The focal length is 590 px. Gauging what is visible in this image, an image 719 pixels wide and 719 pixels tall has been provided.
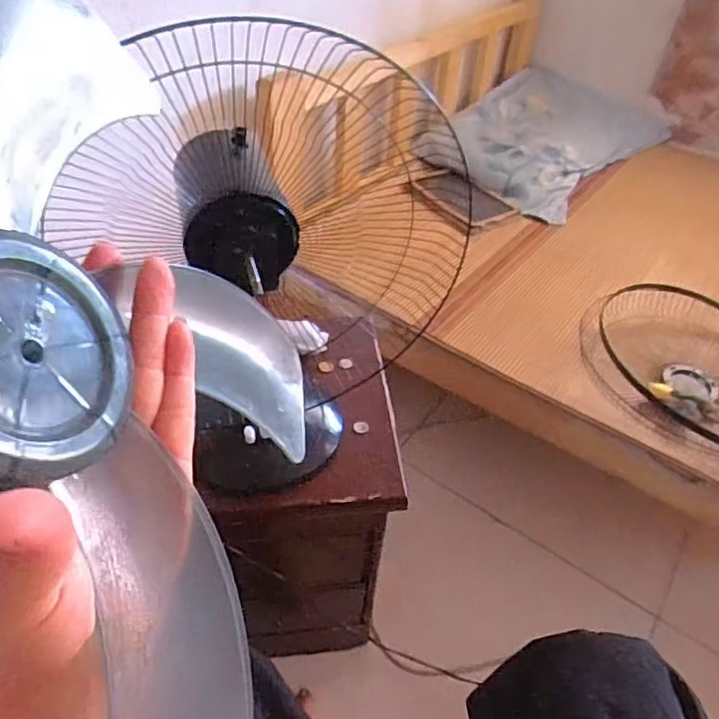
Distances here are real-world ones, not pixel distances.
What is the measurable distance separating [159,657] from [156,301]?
0.135m

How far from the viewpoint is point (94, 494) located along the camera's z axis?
0.706ft

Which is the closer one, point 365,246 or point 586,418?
point 365,246

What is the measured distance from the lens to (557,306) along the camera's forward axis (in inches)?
40.98

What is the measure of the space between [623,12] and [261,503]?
5.573 ft

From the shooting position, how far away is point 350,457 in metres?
0.721

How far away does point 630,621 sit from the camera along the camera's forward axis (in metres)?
1.172

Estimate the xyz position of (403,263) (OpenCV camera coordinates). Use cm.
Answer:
(4.6, -9.9, 60.7)

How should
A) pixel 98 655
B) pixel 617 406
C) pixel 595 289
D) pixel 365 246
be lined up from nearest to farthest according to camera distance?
pixel 98 655
pixel 365 246
pixel 617 406
pixel 595 289

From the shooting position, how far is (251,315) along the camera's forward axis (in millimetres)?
342

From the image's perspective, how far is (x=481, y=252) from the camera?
1207 millimetres

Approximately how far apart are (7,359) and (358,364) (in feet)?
2.171

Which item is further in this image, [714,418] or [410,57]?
[410,57]

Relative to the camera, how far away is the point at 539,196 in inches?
53.33

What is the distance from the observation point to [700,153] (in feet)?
5.021

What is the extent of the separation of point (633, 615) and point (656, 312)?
60.0 cm

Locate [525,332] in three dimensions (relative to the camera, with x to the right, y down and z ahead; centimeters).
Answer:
(29.6, -4.9, 105.0)

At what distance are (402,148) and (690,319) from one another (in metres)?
0.790

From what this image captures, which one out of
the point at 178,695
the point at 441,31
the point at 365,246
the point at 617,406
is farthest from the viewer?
the point at 441,31

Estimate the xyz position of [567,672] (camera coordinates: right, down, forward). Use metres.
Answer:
(0.191, 0.287, 0.540)

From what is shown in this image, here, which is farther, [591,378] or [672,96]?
[672,96]

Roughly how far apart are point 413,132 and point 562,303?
637mm

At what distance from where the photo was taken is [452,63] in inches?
56.42
